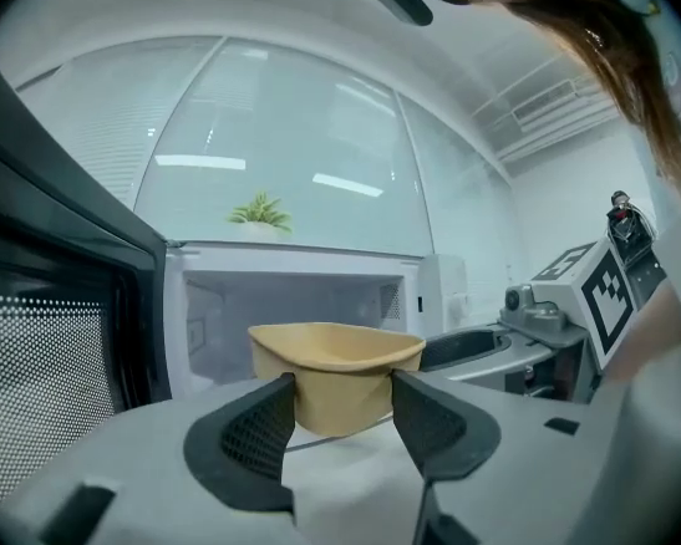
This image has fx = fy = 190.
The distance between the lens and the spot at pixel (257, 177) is 0.493 meters.
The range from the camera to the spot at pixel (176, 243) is 0.149 meters.
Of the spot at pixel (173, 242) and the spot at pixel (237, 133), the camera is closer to the spot at pixel (173, 242).
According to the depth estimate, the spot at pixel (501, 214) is 1.387 meters from the camera.
